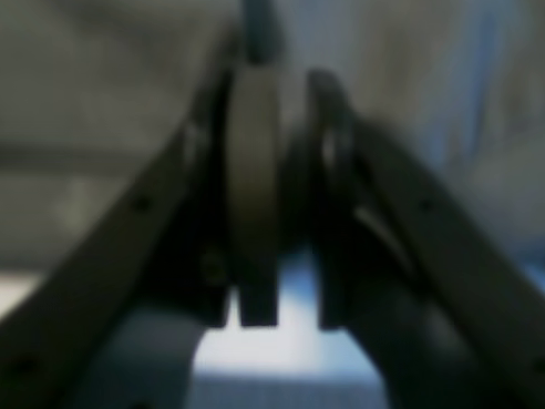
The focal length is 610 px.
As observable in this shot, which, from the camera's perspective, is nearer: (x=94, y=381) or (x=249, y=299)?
(x=94, y=381)

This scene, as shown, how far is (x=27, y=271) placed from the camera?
0.126 metres

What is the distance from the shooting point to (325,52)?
0.417 ft

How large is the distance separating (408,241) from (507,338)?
1.8 centimetres

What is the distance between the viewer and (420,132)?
0.403ft

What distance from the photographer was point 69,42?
13.3 cm

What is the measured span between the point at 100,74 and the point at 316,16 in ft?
0.161

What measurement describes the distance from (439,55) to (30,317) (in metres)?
0.096

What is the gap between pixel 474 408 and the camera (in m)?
0.063

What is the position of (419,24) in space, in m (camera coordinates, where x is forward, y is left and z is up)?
(0.127, -0.031, 0.039)

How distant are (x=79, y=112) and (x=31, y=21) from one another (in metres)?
0.024

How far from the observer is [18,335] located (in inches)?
2.45

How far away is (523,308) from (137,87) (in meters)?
0.094

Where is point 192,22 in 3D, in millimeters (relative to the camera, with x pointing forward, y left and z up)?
(131, 18, 40)

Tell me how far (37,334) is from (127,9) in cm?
9.0

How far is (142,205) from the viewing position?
0.279 ft

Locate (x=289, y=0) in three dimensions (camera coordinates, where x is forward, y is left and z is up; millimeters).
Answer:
(129, -4, 45)

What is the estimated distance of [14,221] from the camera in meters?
0.128

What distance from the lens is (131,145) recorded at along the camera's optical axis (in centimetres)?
12.9

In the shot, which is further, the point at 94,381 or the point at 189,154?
the point at 189,154
